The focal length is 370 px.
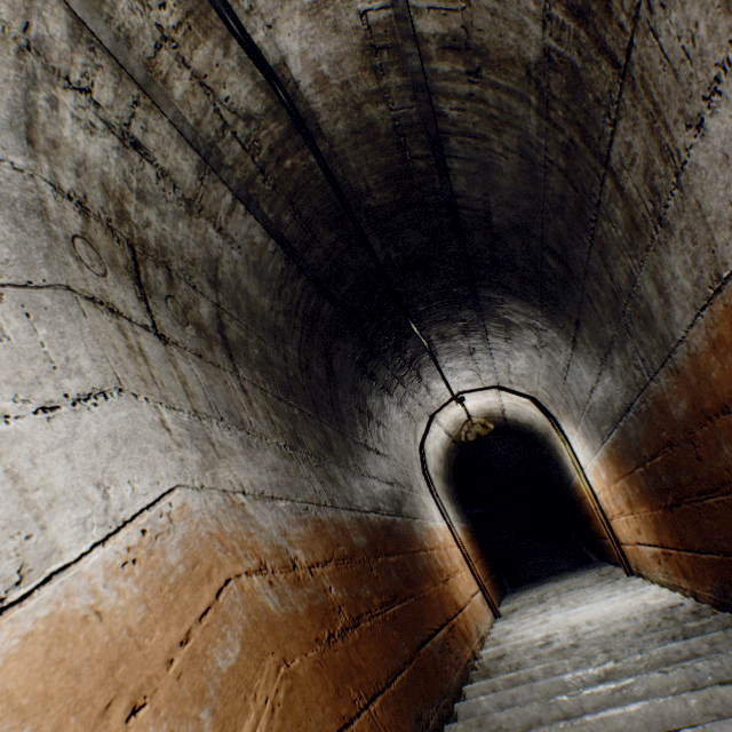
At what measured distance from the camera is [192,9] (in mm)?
1136

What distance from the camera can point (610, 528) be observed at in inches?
166

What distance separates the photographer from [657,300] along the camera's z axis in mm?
1410

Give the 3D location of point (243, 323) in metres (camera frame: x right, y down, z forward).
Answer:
(-0.60, -0.21, 1.78)

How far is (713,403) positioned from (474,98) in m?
1.48

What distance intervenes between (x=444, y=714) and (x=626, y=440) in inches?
78.4

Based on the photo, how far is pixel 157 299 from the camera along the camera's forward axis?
1.36 metres

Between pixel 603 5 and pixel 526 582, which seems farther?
pixel 526 582

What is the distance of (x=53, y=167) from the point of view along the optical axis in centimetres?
108

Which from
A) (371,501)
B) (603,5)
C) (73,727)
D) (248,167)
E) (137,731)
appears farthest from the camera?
(371,501)

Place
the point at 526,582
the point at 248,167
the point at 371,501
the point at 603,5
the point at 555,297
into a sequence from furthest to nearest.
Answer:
the point at 526,582 → the point at 371,501 → the point at 555,297 → the point at 248,167 → the point at 603,5

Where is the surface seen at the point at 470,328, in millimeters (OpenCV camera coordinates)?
(891, -316, 3115)

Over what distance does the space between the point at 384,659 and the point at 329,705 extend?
0.56 metres

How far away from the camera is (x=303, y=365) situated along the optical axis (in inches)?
88.3

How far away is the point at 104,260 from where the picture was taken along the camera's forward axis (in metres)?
1.20

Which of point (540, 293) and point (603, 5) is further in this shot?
point (540, 293)

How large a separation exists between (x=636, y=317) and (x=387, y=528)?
197 centimetres

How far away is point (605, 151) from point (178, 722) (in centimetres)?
203

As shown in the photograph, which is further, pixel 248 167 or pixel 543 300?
pixel 543 300

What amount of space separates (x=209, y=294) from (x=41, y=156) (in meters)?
0.67

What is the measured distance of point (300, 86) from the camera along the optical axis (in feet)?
4.58

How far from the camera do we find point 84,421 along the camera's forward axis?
95 centimetres

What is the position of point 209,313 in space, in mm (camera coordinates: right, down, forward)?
(-679, -226, 1592)
